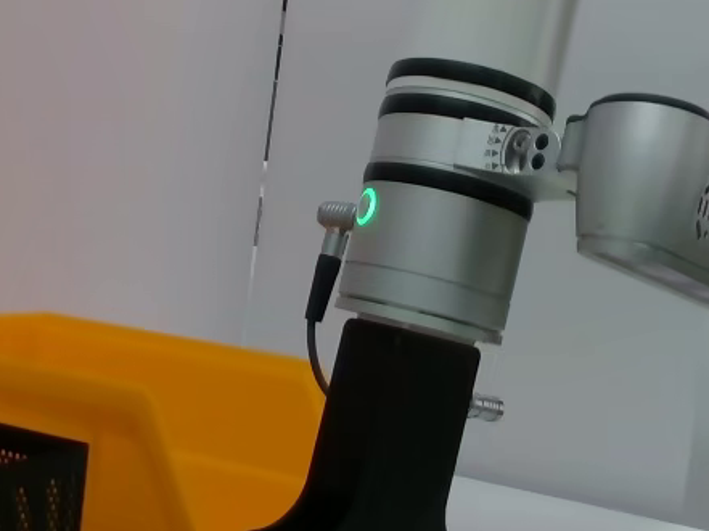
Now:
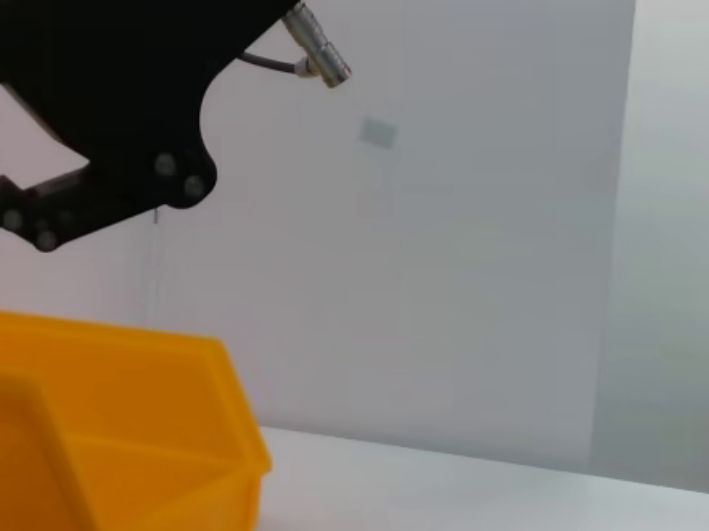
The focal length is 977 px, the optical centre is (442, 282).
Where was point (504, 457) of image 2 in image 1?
[592, 500]
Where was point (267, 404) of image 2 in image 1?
hidden
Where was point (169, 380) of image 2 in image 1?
[270, 402]
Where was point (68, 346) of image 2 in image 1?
[174, 363]
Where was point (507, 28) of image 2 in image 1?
[615, 64]
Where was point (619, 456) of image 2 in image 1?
[701, 505]
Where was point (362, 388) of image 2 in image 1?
hidden
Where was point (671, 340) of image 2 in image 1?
out of view
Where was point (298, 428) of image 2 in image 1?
hidden
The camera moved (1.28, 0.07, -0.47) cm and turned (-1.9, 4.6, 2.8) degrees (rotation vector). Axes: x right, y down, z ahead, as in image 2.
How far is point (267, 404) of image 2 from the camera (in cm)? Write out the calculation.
Same point in image 1: hidden, so can't triangulate
Depth ≈ 84.4 cm
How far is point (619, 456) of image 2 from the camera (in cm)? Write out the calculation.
Same point in image 1: (701, 505)
Lens distortion: small
Corrected for the turn = (701, 505) rotated by (1.9, -4.6, -2.8) degrees = (627, 457)
Disparity in x = 627 - 619 = 8 px, too small to triangulate
Depth ≈ 250.1 cm
